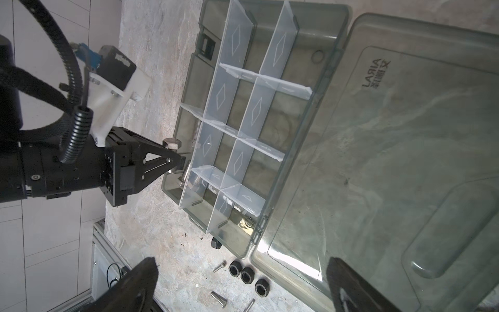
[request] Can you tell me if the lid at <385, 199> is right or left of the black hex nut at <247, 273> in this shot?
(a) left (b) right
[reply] (b) right
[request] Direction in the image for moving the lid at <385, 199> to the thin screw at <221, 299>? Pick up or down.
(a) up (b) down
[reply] (b) down
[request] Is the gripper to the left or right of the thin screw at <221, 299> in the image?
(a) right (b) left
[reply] (a) right
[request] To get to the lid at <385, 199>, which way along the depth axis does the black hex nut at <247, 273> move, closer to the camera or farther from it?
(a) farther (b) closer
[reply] (b) closer
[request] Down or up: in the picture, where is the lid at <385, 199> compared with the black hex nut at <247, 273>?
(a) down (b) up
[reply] (b) up
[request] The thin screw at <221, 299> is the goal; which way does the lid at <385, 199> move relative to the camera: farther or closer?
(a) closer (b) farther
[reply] (b) farther
